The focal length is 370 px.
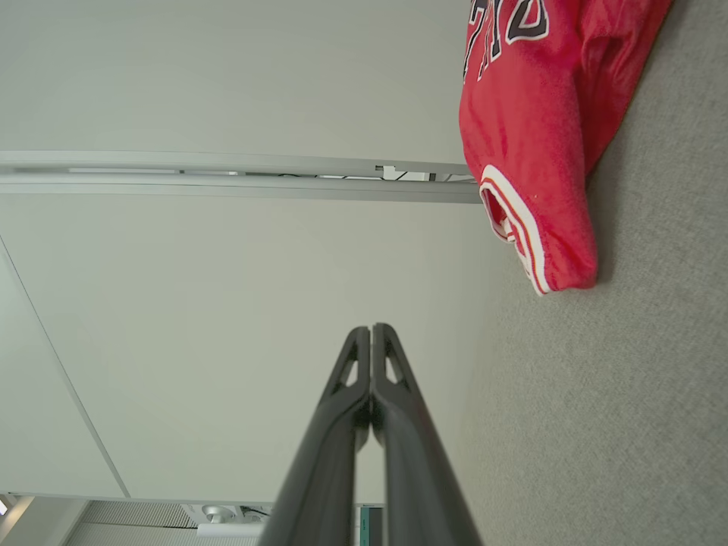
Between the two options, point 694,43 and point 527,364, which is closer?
point 694,43

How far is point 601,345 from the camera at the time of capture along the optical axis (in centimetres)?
20.6

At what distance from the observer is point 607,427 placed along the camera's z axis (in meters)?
0.193

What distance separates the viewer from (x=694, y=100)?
0.522 feet

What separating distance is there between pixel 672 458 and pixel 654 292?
0.244 feet

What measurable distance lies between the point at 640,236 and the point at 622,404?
0.282 ft

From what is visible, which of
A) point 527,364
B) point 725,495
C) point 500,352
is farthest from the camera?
point 500,352

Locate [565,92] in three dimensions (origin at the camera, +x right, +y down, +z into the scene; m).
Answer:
(0.105, -0.095, 0.200)

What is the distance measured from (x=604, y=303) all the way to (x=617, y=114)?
0.102 meters

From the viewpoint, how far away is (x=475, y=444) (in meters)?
0.435

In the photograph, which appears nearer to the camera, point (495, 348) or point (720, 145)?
point (720, 145)

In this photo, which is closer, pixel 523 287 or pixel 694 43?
pixel 694 43

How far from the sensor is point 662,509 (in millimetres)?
152

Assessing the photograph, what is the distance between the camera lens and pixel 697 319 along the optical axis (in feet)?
0.486

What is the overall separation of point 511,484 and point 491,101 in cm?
30.5

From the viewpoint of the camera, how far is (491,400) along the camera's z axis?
38.5 centimetres

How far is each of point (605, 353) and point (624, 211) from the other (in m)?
0.077

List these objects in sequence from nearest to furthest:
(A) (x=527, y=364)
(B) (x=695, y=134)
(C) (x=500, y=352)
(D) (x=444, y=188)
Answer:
(B) (x=695, y=134)
(A) (x=527, y=364)
(C) (x=500, y=352)
(D) (x=444, y=188)

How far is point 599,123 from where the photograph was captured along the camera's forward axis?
0.670 feet

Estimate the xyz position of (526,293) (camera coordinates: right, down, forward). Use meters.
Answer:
(0.136, 0.017, 0.312)

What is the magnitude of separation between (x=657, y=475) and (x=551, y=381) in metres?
0.099

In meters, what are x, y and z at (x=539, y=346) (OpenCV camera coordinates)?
(0.134, 0.057, 0.280)

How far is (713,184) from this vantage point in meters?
0.147
